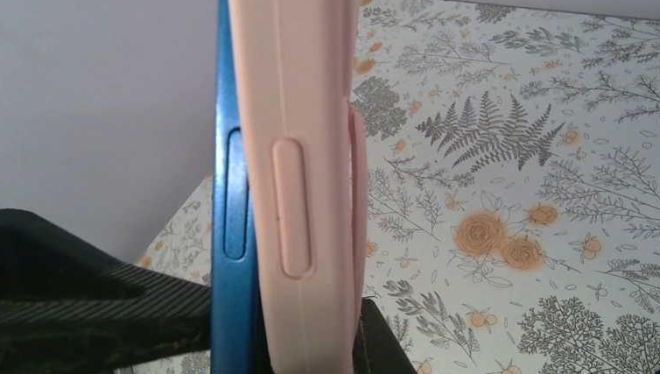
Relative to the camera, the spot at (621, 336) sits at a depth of 25 cm.
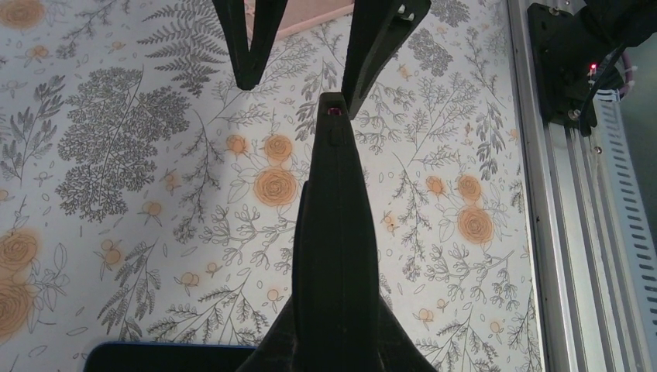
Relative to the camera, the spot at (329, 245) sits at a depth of 7 cm.
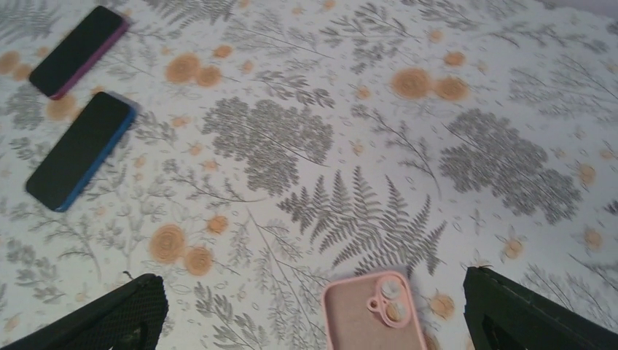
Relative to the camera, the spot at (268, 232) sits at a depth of 30 cm.
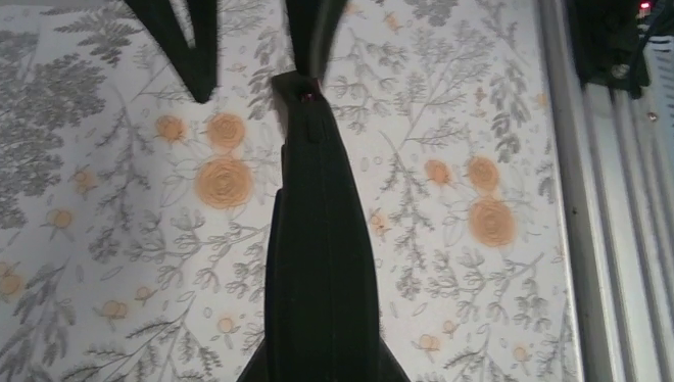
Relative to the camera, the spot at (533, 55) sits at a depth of 42 cm.
